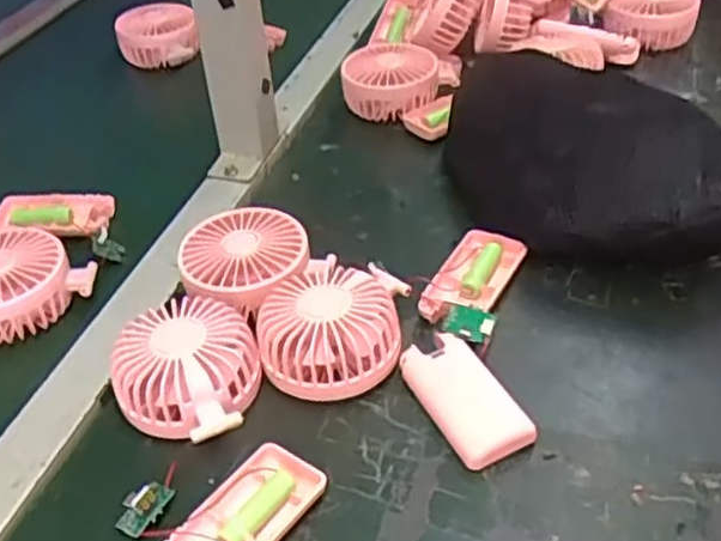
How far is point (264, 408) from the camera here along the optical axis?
0.486 meters

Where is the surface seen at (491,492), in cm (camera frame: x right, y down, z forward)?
(7.0, 11.9, 43.6)

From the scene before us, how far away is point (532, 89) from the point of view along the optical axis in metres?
0.622

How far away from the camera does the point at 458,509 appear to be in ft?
1.410

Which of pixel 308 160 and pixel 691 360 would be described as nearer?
pixel 691 360

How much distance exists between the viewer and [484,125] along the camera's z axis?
61.1 cm

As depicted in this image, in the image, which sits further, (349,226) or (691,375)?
(349,226)

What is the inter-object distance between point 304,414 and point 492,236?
0.192 m

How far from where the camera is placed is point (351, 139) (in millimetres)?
724

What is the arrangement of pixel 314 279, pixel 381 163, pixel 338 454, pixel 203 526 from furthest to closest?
1. pixel 381 163
2. pixel 314 279
3. pixel 338 454
4. pixel 203 526

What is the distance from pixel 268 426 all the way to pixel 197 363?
0.184ft

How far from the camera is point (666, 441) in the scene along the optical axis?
449 millimetres

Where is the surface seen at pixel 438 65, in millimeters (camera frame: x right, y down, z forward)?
(71, -186, 750)

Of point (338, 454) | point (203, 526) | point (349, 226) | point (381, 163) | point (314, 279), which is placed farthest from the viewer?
point (381, 163)

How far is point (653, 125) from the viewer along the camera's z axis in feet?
1.812

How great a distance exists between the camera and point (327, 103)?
0.756 metres

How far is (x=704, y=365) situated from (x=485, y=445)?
15.0cm

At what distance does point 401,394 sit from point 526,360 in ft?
0.261

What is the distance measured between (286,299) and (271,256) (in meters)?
0.060

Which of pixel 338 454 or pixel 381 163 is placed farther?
pixel 381 163

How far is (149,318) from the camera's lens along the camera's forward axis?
494mm

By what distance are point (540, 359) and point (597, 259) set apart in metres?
0.096

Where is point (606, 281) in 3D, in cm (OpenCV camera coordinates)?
(16.5, 0.8, 55.1)
